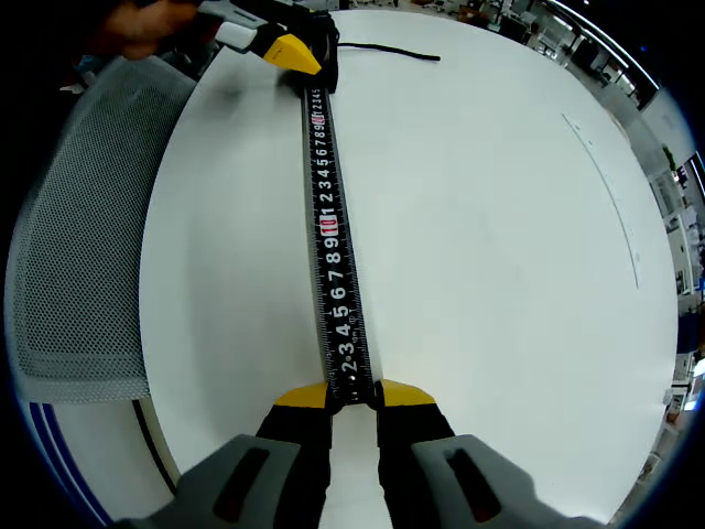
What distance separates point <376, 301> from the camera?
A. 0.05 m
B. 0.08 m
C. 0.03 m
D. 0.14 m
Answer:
D
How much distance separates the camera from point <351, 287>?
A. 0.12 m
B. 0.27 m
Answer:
A
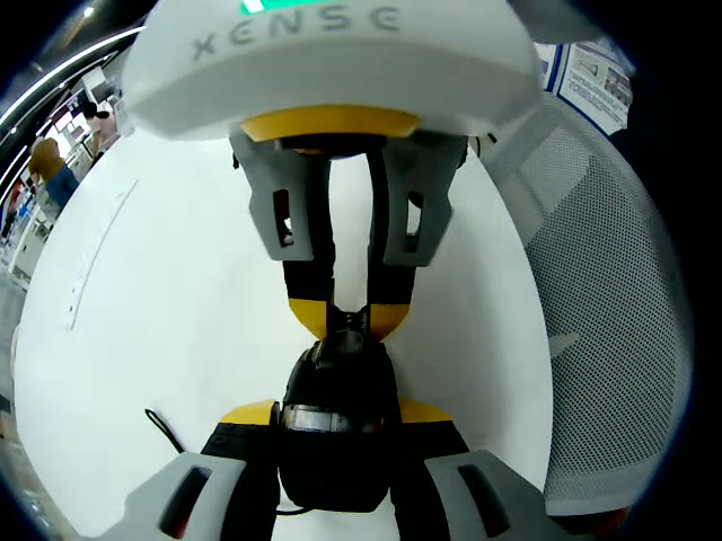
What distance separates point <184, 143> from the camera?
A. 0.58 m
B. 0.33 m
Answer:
B
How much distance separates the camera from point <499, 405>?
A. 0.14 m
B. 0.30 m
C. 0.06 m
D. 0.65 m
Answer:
A
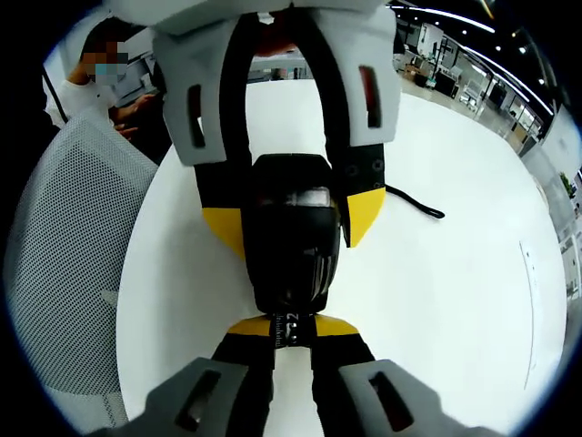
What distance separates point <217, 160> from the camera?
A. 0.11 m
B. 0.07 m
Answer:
B
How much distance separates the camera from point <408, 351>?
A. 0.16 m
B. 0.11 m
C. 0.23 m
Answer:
B
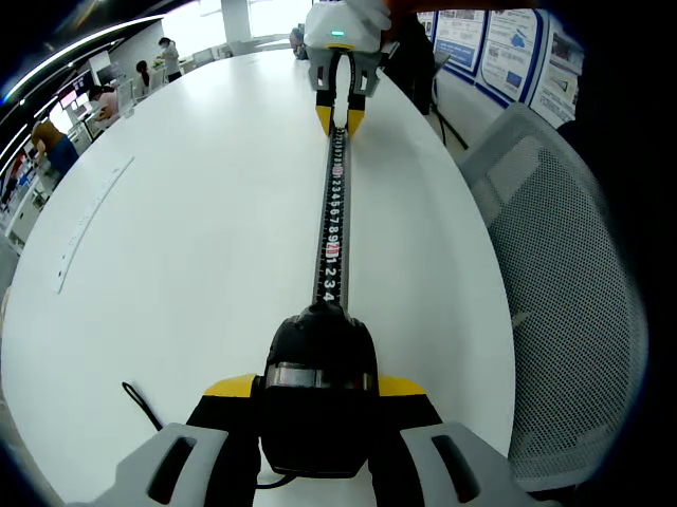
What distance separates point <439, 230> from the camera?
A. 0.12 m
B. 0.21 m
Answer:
B
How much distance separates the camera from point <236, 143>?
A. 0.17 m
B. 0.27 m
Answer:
B
